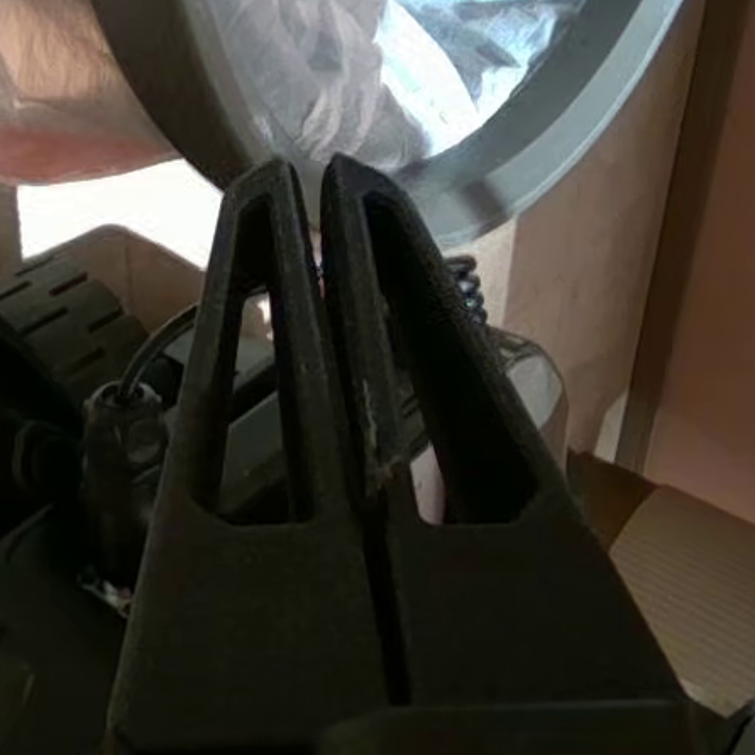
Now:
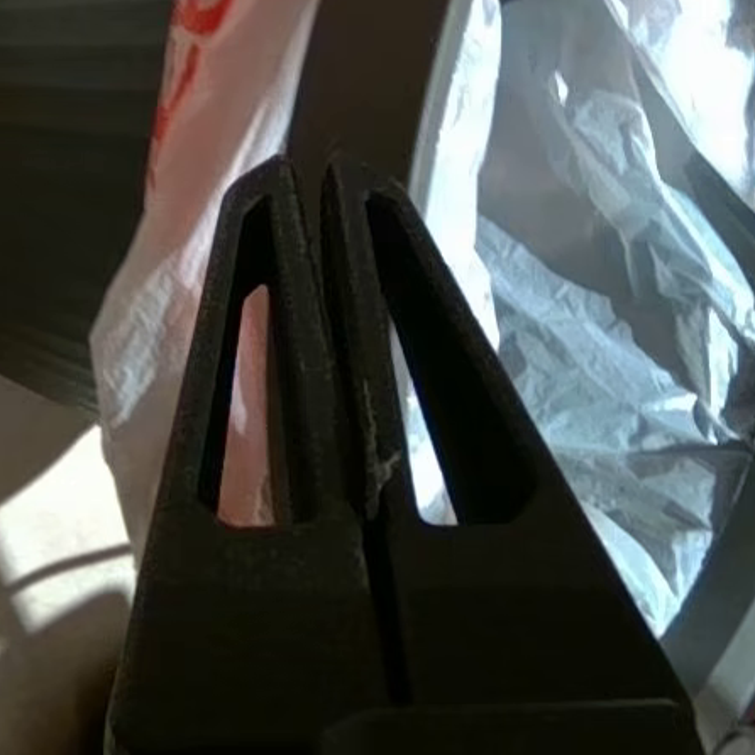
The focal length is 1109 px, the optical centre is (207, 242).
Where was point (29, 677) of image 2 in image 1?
out of view
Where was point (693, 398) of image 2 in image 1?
out of view
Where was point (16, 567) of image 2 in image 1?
out of view
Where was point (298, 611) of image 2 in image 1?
on the gripper
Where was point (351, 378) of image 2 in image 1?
on the gripper
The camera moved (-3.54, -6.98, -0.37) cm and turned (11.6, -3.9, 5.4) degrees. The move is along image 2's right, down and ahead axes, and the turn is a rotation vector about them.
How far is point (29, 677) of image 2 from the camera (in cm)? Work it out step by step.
In image 1: out of view, so can't triangulate
Depth by eye ≈ 49.5 cm
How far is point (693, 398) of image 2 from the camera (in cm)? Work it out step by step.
In image 1: out of view, so can't triangulate
Depth by eye ≈ 32.0 cm
